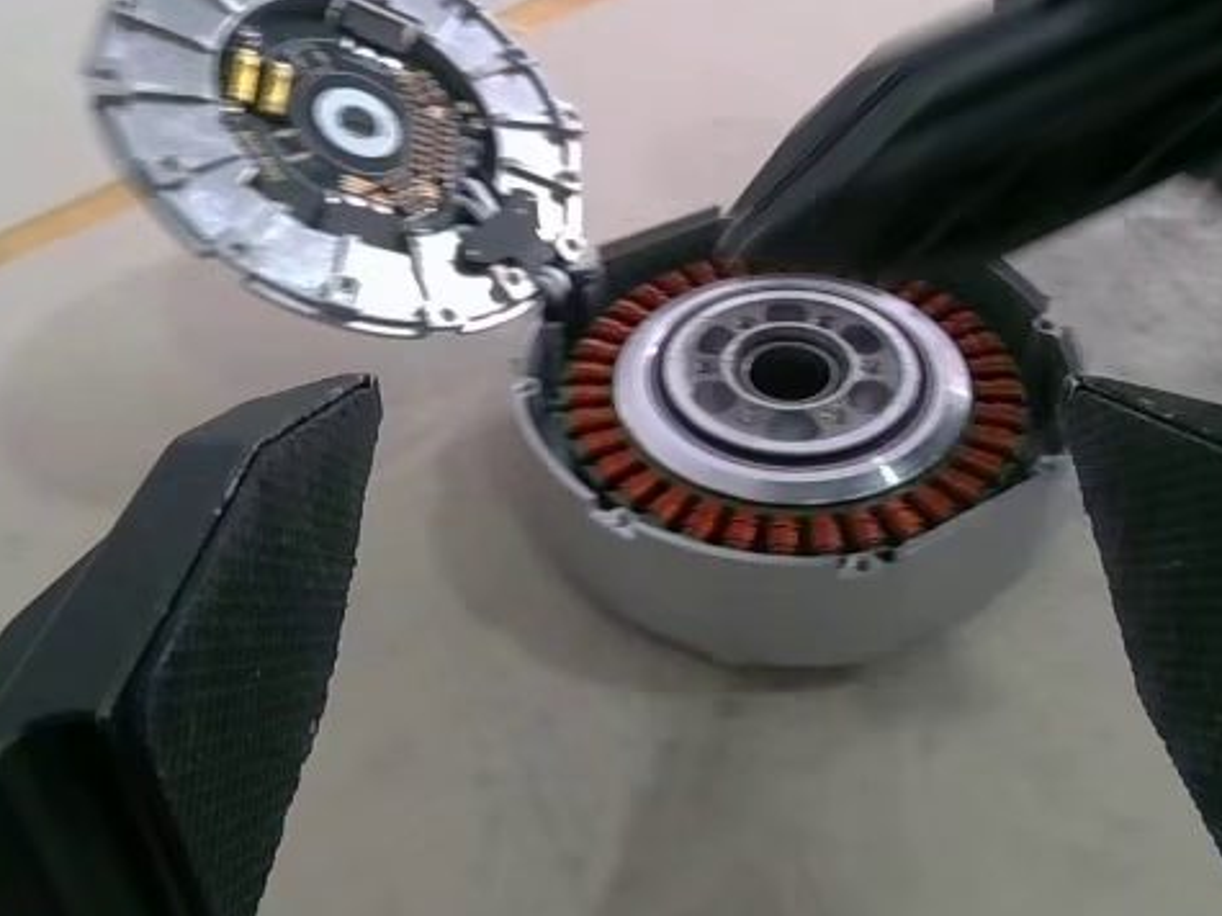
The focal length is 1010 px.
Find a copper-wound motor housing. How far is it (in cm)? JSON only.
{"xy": [793, 469], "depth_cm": 15.1}
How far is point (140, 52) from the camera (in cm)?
16.1
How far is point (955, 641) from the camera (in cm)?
14.7
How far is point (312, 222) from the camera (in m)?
0.168
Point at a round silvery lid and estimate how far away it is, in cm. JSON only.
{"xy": [312, 104], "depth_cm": 18.3}
